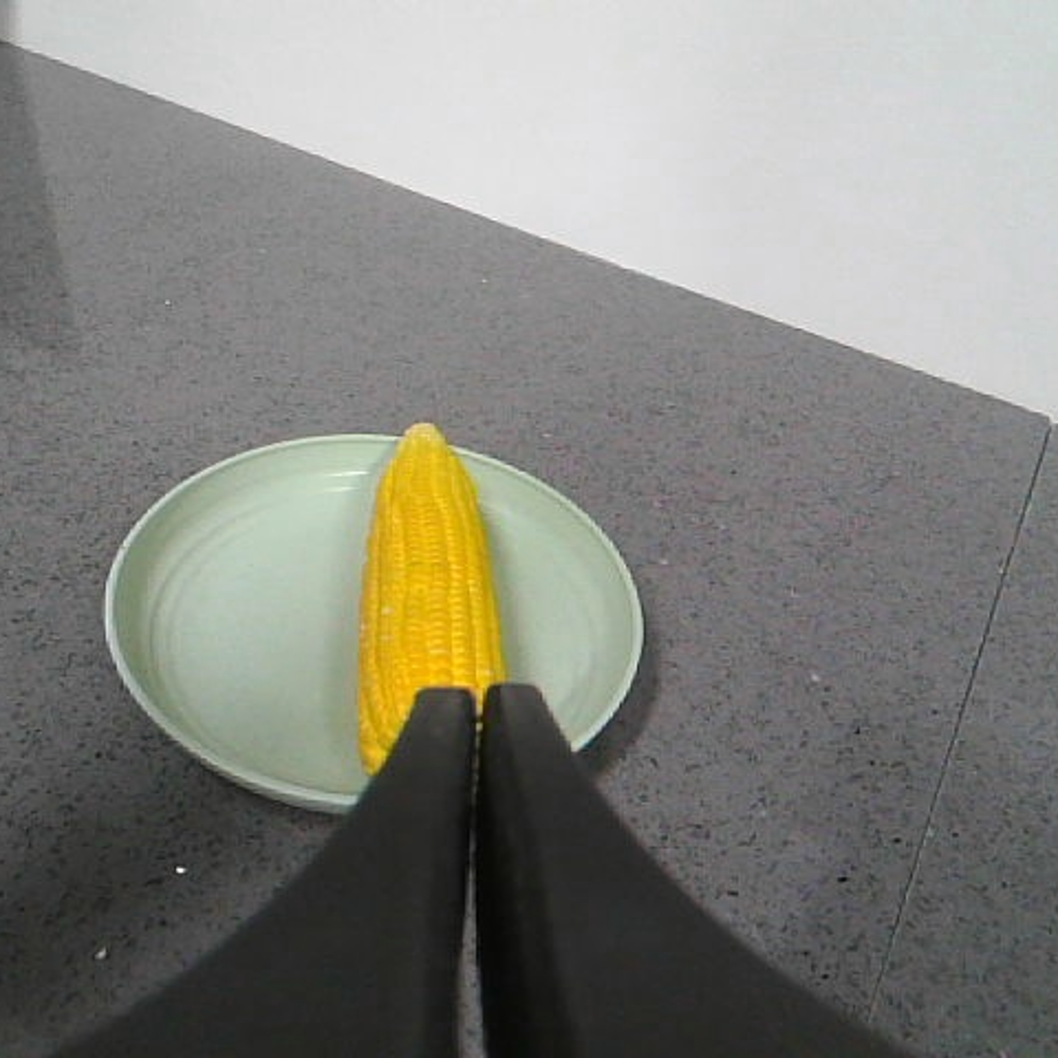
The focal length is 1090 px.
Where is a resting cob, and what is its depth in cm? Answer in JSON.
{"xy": [430, 633], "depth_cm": 35.7}
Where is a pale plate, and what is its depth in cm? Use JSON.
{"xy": [234, 578], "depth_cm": 40.9}
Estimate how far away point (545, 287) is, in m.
0.67
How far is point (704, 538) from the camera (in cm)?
47.0
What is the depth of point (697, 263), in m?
0.69
